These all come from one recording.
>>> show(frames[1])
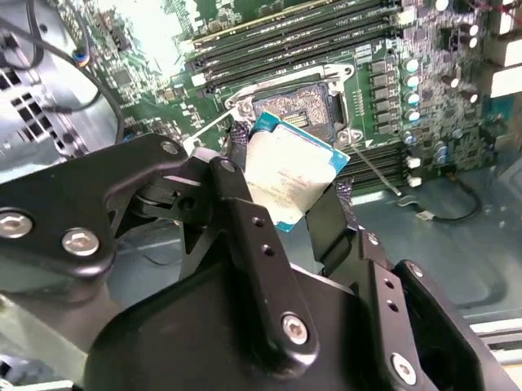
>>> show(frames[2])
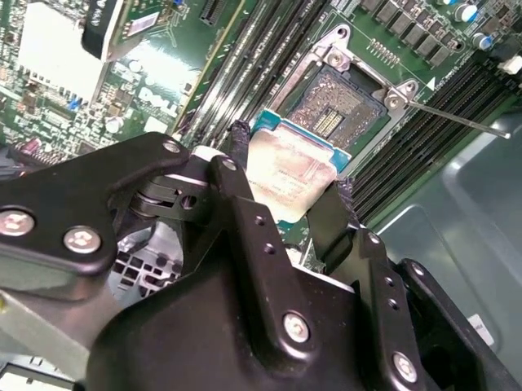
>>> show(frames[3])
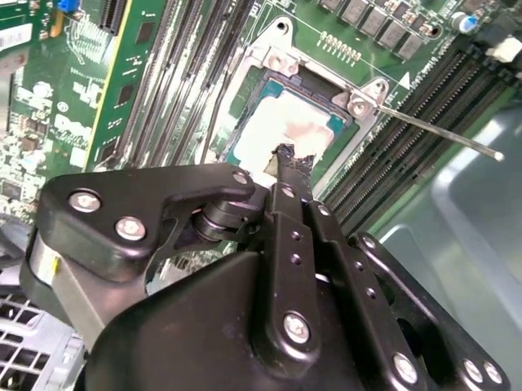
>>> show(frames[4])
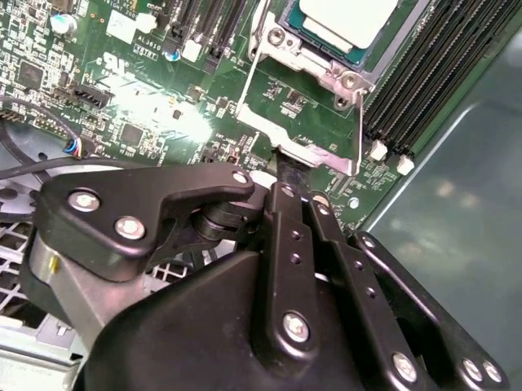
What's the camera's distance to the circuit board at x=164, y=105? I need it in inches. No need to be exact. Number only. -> 7
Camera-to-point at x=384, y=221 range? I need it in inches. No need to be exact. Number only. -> 8
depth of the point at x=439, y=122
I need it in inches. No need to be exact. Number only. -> 8
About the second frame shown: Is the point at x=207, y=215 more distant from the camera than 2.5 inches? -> Yes.
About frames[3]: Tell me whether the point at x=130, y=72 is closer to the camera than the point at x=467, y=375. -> No.
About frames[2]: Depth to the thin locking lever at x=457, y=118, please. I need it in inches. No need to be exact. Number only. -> 6
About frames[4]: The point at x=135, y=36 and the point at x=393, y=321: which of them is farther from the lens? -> point at x=135, y=36
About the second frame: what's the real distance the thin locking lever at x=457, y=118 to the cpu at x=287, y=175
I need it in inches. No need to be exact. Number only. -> 4
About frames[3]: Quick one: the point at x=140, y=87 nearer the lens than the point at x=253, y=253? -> No.
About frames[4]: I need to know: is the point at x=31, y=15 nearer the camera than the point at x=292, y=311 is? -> No.
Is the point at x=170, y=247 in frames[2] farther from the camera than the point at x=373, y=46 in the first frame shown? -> Yes.
